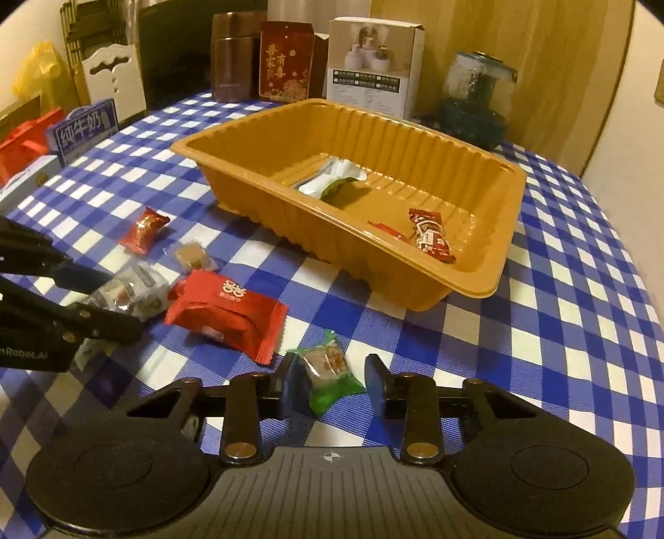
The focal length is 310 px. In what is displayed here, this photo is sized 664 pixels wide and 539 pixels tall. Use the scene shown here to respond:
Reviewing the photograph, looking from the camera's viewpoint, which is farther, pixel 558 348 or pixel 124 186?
pixel 124 186

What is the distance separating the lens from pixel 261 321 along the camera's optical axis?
0.177 m

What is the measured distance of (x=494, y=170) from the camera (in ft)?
0.865

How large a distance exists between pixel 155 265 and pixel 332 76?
1.331 feet

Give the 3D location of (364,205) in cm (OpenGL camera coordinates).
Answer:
(3.2, 7.8, -28.9)

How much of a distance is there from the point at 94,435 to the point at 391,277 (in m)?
0.173

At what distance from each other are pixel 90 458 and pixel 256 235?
22.2cm

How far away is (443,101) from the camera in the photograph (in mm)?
431

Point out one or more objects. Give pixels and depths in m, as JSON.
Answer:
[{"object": "green-wrapped sweet", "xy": [328, 369], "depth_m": 0.157}, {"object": "white-and-green packet", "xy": [332, 180], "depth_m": 0.266}]

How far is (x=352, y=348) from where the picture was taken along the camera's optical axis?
0.184 metres

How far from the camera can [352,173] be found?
0.289 meters

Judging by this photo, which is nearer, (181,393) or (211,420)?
(181,393)

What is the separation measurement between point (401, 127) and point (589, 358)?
293mm

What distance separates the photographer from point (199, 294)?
6.71 inches

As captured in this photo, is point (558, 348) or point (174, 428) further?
point (558, 348)

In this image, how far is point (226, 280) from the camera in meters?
0.181

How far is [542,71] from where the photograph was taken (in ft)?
1.215

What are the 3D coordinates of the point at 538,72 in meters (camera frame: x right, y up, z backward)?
(0.386, 0.401, -0.376)
